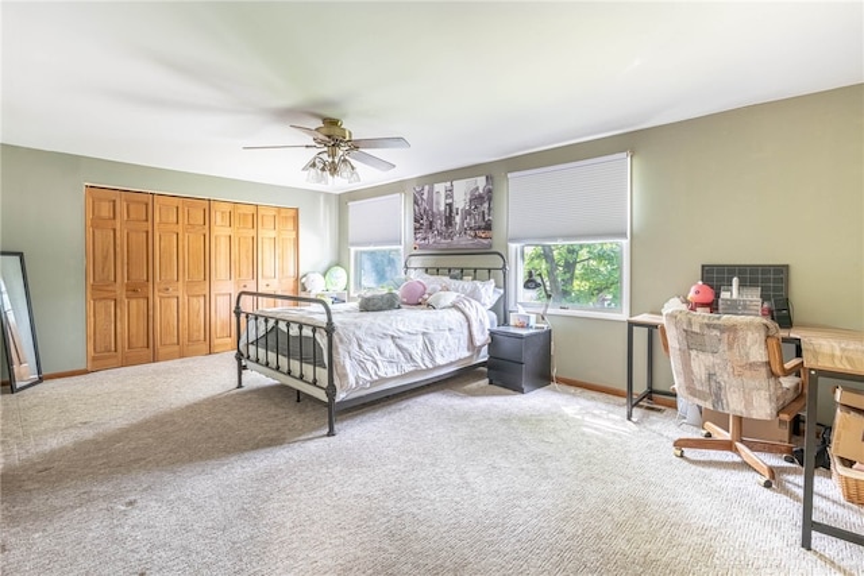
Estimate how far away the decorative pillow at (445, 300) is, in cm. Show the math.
Opposite edges: (426, 300), (458, 297)
Actual size ≈ 33.1 cm
Size in pixels = √((458 - 426)² + (300 - 297)²) = 32 px
Focal length ≈ 420 px
Distance = focal length × actual size / size in pixels = 420 × 33.1 / 32 = 434.4 cm
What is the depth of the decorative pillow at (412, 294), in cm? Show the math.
Opposite edges: (398, 292), (426, 292)
Actual size ≈ 30.6 cm
Size in pixels = 426 - 398 = 28 px
Distance = focal length × actual size / size in pixels = 420 × 30.6 / 28 = 459.0 cm
